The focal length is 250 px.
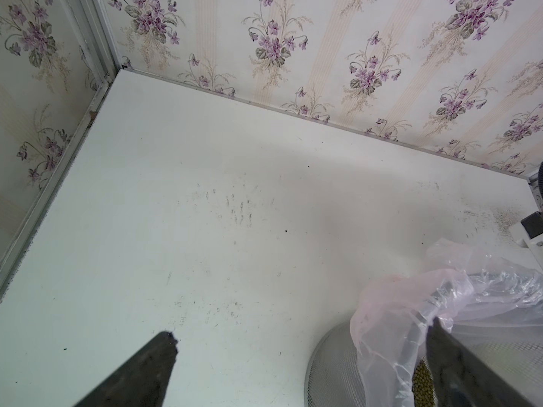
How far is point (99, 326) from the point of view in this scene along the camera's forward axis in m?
0.374

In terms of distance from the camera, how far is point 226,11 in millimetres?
451

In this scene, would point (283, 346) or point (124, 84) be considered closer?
point (283, 346)

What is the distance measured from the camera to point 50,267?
0.393 metres

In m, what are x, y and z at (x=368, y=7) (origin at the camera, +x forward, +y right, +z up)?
(0.417, 0.169, 0.318)

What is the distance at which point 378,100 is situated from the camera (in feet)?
1.839

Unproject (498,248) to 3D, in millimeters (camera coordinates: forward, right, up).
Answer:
(557, 551, -103)

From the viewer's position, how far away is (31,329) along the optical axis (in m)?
0.364

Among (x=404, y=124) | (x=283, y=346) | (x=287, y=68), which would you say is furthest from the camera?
(x=404, y=124)

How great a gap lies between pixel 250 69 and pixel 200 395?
1.751 feet

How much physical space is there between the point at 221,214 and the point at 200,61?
0.987ft

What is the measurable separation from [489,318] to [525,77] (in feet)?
1.751

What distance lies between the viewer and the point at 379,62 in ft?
1.613

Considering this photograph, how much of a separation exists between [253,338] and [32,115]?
1.508ft

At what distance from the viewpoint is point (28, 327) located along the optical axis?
363mm

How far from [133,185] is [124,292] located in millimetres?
163

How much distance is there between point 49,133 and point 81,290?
258 millimetres

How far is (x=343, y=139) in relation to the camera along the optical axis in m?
0.601

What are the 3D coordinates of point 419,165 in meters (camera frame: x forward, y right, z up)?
(0.616, 0.385, 0.092)

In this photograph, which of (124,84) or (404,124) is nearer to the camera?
(124,84)

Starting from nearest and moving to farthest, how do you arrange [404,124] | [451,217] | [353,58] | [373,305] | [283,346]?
[373,305], [283,346], [353,58], [451,217], [404,124]

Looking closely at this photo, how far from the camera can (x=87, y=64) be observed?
1.707 feet

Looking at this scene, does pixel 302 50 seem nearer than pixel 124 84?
Yes
